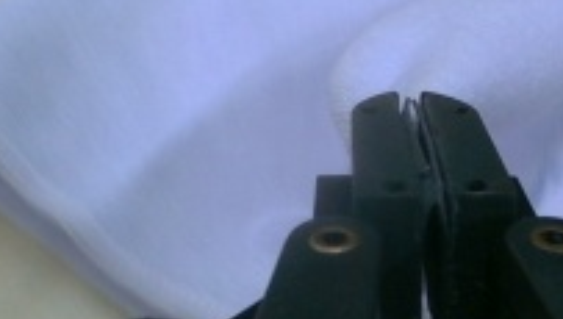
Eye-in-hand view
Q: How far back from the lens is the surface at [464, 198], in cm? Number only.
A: 7.6
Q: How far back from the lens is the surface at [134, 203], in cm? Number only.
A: 19.5
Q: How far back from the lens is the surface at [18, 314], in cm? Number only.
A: 17.5
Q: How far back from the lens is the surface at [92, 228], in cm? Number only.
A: 18.4
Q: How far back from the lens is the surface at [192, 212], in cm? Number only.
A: 20.3
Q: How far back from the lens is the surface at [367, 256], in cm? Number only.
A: 7.0
